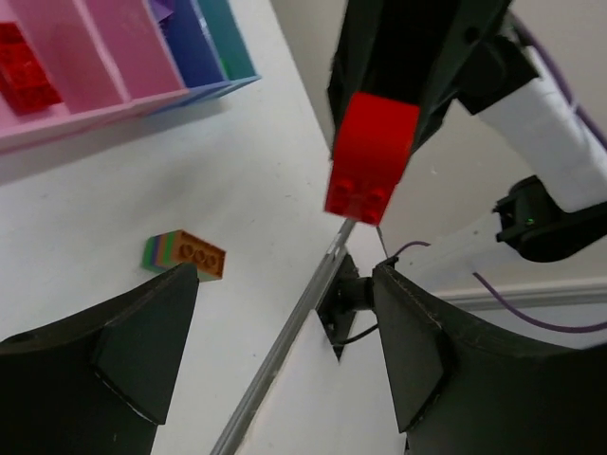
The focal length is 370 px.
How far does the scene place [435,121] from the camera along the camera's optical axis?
237 millimetres

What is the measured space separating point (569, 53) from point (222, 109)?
0.608 metres

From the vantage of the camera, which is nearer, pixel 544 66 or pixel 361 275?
pixel 544 66

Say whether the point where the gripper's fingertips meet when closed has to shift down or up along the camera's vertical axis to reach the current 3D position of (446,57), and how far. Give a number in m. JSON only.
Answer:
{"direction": "up", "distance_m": 0.105}

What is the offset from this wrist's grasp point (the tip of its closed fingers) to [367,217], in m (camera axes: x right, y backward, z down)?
(0.041, -0.040, -0.024)

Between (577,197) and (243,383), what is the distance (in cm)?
42.7

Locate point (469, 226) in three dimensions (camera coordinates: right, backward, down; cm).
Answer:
(24.0, -51.3, -0.7)

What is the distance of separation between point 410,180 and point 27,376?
88.6 centimetres

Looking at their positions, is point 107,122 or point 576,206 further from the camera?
point 576,206

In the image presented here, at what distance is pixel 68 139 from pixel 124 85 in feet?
0.303

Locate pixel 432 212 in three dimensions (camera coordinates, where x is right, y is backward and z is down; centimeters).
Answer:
(32.8, -89.3, -4.4)

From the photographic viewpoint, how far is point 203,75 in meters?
0.427

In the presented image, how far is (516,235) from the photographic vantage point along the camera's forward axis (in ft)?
1.445

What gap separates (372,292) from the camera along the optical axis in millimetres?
666

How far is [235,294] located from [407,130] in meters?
0.357

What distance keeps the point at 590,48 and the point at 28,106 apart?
32.16 inches

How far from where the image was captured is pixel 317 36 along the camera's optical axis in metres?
0.798

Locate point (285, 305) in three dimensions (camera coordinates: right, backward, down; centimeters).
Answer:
(-1.6, -56.9, 11.4)

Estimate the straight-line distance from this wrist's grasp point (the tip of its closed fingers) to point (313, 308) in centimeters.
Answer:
49.4

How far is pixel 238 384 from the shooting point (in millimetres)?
453

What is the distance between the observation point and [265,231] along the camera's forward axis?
558mm

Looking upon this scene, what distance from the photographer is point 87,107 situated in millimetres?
317

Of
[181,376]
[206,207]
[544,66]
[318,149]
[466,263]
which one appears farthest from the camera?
[318,149]

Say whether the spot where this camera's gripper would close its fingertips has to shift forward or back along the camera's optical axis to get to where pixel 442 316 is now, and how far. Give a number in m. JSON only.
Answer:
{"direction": "back", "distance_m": 0.059}

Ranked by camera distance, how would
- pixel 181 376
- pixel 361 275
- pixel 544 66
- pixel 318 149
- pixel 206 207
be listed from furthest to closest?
pixel 361 275, pixel 318 149, pixel 206 207, pixel 181 376, pixel 544 66

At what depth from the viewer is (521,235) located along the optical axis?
435 mm

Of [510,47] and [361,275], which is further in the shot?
[361,275]
